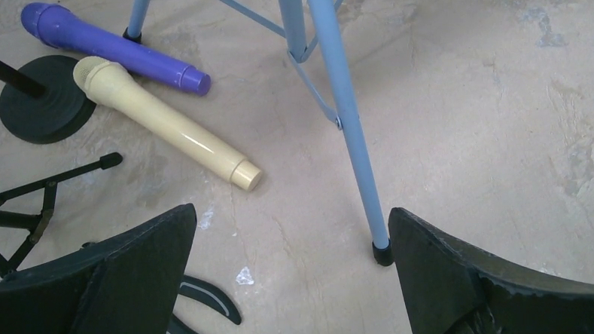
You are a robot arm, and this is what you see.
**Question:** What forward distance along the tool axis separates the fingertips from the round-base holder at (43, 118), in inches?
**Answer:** 7.5 in.

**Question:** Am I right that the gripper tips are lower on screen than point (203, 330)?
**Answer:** No.

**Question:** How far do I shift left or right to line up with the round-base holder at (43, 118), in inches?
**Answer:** Left 11.4 in.

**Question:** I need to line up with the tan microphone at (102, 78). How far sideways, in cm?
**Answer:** Left 20.9 cm.

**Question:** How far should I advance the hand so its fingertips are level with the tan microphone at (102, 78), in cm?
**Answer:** 20.8 cm.

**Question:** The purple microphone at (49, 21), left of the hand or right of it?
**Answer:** Left.

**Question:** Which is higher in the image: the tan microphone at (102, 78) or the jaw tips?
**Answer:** The tan microphone at (102, 78).

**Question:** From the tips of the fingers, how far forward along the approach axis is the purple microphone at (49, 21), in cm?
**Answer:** 27.9 cm.

